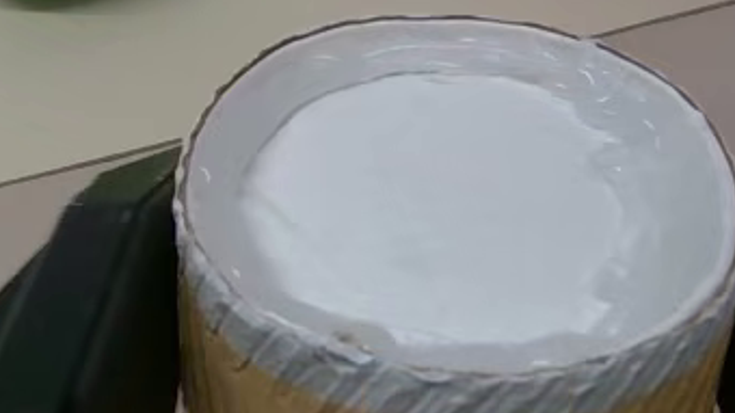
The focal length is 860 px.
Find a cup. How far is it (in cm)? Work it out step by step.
Position in the image: (463, 232)
Edges: (182, 325), (729, 325)
Apparent span = 729 - 182 = 547 px
Real span ≈ 4.8 cm
Distance = focal length × real span / apparent span = 860 × 4.8 / 547 = 7.5 cm
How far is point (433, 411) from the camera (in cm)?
6.4
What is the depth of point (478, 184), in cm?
8.3
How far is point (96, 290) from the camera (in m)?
0.069
